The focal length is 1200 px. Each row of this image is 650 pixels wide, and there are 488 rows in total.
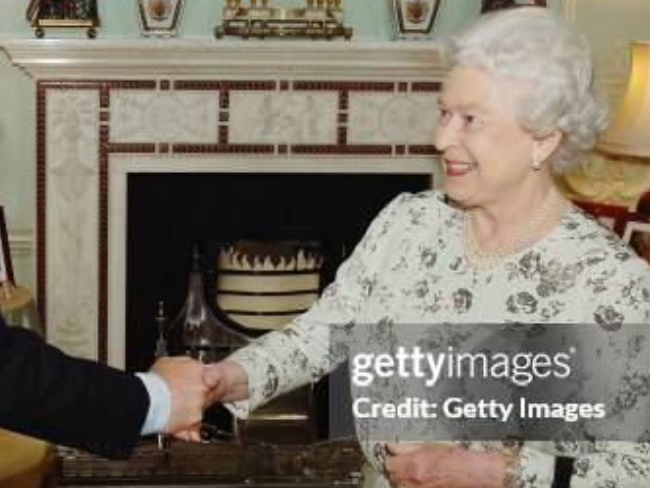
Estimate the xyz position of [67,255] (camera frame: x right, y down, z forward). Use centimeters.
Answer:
(-102, 5, 470)

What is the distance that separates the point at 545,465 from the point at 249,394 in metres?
0.57

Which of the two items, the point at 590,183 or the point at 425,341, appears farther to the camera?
the point at 590,183

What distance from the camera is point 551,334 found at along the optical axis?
6.25 feet

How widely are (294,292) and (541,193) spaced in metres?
3.09

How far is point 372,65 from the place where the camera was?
469 cm

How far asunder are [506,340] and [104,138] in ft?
9.81

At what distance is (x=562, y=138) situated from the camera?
2.03 m

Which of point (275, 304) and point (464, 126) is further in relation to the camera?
point (275, 304)

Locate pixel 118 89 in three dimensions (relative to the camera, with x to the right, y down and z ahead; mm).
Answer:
(-802, -602, 4618)

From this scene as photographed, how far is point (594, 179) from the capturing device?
505cm

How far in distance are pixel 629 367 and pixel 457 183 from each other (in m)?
0.42

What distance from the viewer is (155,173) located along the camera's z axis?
4.84 m

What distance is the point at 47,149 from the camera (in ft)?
15.1

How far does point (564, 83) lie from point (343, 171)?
2898 mm

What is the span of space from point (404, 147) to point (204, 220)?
0.87 meters

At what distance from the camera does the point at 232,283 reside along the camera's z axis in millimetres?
5009

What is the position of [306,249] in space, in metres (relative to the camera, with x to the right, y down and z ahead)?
(-0.08, 0.02, 5.09)

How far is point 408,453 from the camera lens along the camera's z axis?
1.86 metres

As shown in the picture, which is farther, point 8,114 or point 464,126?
point 8,114

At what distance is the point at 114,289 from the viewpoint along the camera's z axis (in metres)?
4.76
